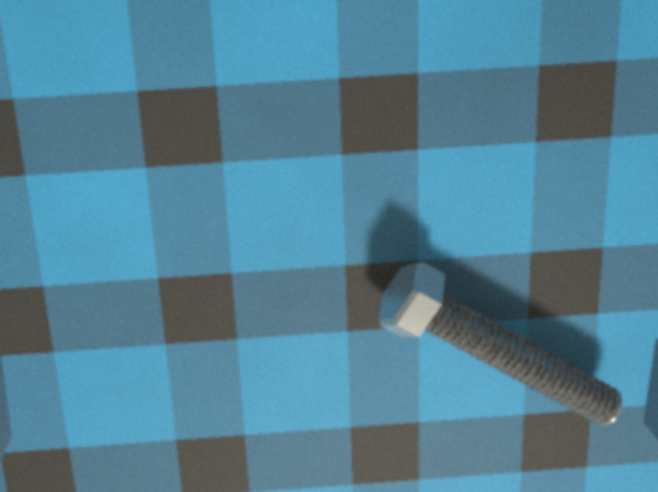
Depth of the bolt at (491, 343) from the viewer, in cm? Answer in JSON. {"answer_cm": 18.8}
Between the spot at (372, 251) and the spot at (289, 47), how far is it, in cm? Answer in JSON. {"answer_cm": 5.1}
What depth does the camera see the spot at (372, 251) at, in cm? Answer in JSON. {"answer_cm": 18.9}
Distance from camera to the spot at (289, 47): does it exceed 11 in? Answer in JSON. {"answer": false}
